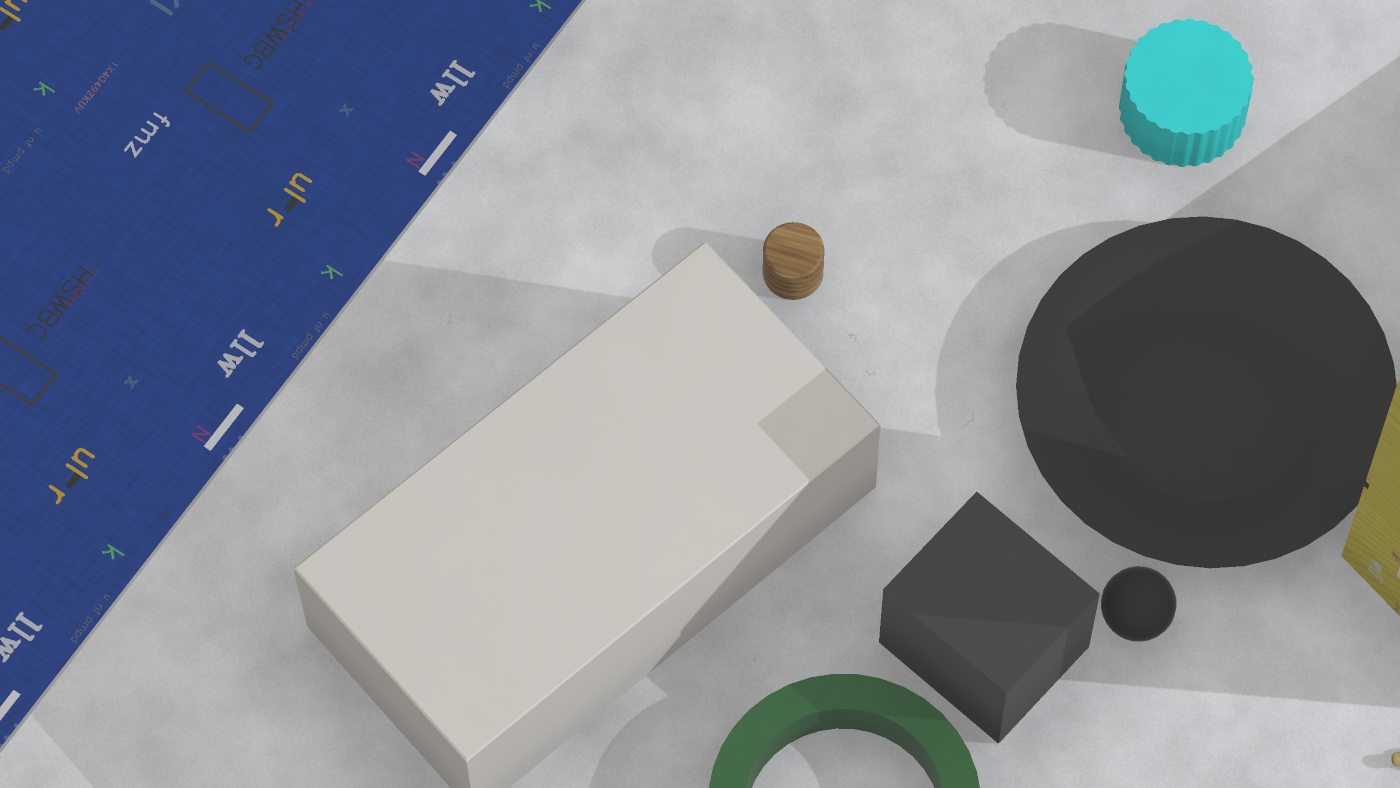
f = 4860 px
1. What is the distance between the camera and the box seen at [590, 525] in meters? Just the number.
1.85
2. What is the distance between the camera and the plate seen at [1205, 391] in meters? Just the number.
1.94
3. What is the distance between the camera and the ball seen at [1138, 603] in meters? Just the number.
1.88
